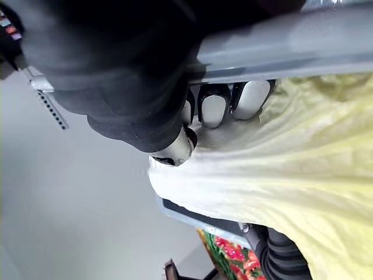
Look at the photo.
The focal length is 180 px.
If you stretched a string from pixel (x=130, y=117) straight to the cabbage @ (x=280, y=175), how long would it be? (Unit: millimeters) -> 88 mm.
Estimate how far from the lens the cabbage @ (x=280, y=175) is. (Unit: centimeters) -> 10.0 cm.
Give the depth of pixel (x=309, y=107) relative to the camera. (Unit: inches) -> 3.8 in.
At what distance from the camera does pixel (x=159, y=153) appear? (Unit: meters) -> 0.095 m.
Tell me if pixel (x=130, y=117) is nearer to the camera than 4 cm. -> Nope.
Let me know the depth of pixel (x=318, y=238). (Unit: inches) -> 3.8 in.
